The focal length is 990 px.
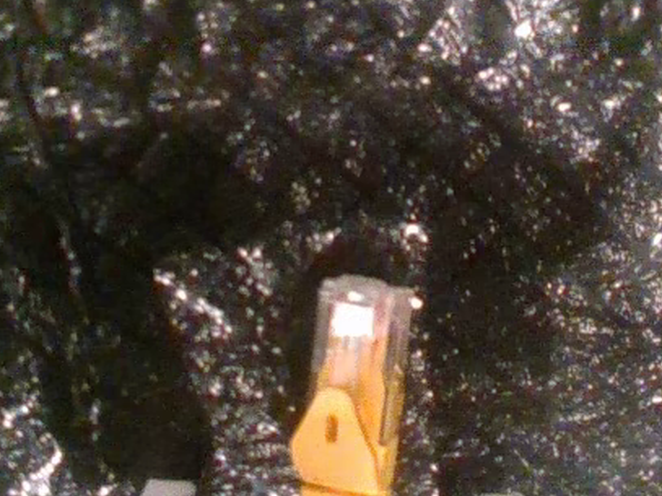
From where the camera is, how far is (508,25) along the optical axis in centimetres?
12.1

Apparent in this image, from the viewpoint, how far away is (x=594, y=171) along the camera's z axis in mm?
129

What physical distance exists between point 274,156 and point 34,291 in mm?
35

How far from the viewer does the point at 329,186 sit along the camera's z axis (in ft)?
0.415

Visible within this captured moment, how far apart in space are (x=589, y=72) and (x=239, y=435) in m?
0.067

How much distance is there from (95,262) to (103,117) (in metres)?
0.019

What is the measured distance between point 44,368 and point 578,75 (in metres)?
0.078

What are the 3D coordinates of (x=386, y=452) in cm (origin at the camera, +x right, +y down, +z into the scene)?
(0.7, 2.7, 12.9)

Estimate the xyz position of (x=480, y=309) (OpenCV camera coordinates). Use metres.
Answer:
(0.021, 0.009, 0.136)

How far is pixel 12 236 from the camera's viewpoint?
124 mm

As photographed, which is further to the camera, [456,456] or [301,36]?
[456,456]

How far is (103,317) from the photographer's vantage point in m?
0.130

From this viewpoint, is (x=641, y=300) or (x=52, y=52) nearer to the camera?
(x=52, y=52)

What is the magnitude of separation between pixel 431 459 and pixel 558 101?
5.5 cm

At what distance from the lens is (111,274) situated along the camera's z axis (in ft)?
0.419

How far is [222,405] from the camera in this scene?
0.137 metres

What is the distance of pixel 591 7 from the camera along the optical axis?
12.1 cm

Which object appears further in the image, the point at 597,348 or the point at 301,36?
the point at 597,348

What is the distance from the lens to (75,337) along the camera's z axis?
5.13 inches

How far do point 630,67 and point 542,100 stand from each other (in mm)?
11

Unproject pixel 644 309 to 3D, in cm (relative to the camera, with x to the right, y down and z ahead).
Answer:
(4.4, 0.9, 13.9)
